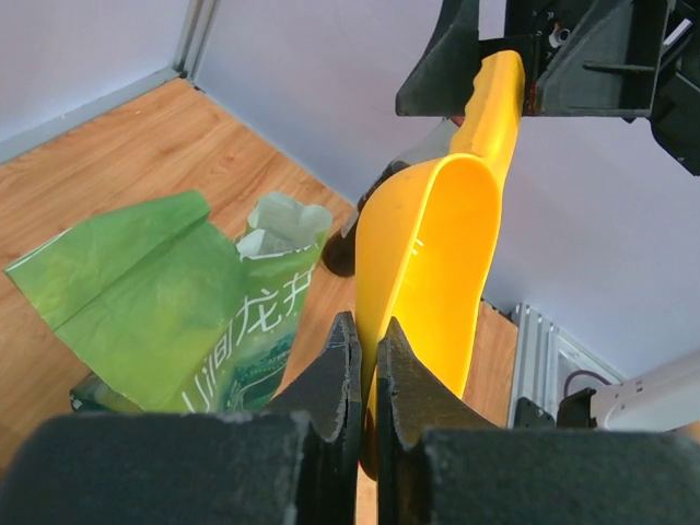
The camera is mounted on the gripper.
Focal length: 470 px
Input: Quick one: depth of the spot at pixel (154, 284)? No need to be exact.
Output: 284 mm
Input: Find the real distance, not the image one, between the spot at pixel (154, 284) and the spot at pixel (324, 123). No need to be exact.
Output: 576 mm
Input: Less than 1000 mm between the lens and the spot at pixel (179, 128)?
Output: yes
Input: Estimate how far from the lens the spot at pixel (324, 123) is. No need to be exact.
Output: 800 mm
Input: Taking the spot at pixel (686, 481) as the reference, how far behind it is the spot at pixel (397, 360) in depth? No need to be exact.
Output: 73 mm
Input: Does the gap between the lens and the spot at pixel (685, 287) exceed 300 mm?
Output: yes
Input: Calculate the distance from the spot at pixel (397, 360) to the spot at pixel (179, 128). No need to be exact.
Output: 685 mm
